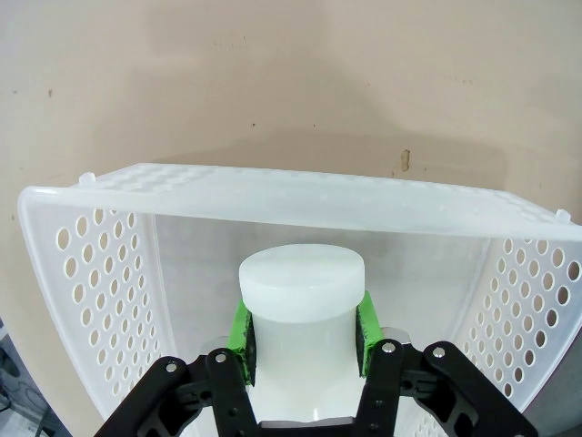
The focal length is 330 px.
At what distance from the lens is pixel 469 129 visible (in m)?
0.135

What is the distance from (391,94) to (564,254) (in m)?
0.102

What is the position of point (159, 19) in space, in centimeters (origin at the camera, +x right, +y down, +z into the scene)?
(-5.8, -9.0, 11.9)

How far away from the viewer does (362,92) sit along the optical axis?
0.132 metres

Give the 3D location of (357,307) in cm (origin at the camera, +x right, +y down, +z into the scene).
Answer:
(2.8, 3.5, 13.4)

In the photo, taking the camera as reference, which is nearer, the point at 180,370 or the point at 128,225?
the point at 180,370

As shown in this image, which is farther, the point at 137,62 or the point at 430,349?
the point at 137,62

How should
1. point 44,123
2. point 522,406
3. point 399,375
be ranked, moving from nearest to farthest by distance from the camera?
point 399,375 < point 522,406 < point 44,123

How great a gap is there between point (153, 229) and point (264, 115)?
0.263ft

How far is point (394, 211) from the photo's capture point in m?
0.081

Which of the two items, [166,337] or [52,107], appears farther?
[166,337]

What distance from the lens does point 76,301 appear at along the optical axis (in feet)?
0.347

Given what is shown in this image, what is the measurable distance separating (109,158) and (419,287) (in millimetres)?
177

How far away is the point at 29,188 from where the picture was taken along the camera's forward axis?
3.09 inches

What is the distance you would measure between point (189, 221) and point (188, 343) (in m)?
0.085

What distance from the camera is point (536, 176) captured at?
0.141 m

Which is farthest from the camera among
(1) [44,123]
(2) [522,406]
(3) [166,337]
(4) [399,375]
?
(3) [166,337]

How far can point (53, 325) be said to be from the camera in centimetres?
20.2

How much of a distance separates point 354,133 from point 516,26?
0.101 metres

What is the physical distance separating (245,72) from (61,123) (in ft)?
0.336

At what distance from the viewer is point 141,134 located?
0.142m

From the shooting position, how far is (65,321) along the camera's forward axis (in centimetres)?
9.9

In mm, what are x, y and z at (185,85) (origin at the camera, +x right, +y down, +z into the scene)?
(-46, -61, 132)
